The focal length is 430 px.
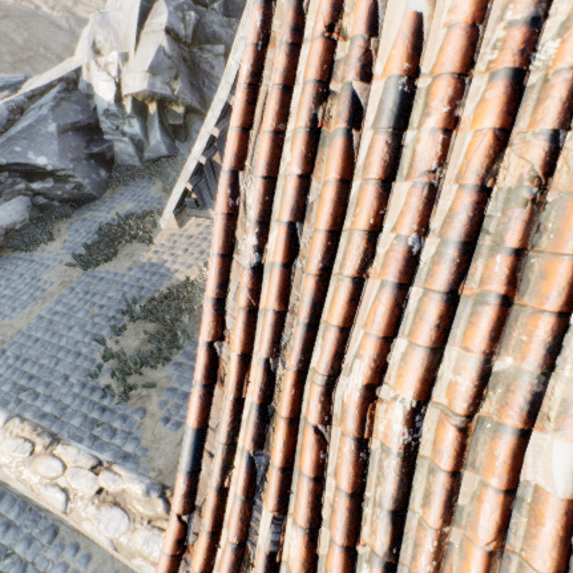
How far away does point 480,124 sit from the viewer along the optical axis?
1.68 meters

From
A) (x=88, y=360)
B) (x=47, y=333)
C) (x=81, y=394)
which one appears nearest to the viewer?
(x=81, y=394)

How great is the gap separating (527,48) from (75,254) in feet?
36.4

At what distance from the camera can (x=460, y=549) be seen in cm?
165

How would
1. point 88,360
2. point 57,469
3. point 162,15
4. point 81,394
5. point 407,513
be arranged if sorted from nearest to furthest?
point 407,513 < point 57,469 < point 81,394 < point 88,360 < point 162,15

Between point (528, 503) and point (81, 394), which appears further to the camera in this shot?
point (81, 394)

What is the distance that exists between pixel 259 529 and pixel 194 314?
6.79 m

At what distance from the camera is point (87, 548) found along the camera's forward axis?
5.53 meters

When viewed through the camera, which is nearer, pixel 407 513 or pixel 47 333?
pixel 407 513

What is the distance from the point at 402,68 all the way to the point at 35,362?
8.86 metres

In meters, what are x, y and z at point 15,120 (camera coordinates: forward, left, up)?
(12.64, 8.33, 5.09)

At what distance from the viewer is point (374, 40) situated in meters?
1.91

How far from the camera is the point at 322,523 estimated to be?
6.17 ft

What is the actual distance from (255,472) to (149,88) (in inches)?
552

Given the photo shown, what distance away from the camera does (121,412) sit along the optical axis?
706cm

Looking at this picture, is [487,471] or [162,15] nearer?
[487,471]

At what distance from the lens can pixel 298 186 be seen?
6.49 ft

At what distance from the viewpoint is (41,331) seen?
895 cm

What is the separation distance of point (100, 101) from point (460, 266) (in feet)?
50.5

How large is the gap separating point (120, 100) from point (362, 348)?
14.8 metres

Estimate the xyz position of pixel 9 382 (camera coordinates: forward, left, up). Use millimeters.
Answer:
(7992, 5364, -1854)

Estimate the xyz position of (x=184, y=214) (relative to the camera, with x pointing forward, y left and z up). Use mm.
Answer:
(5457, 1337, 930)

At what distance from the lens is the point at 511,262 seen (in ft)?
5.25
